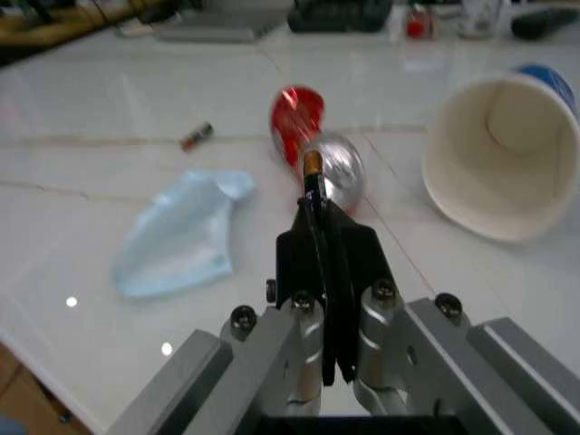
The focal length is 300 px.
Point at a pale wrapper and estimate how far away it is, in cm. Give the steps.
Pixel: (181, 236)
Edge pixels: (137, 220), (229, 247)
Apparent size = sqrt((229 - 137)^2 + (247 - 220)^2) = 96 px
Actual size: about 8.3 cm
Distance = focal length * actual size / apparent size = 300 * 8.3 / 96 = 25.9 cm
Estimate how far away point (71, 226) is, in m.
0.29
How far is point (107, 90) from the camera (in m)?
0.55
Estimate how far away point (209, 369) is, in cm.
7.2
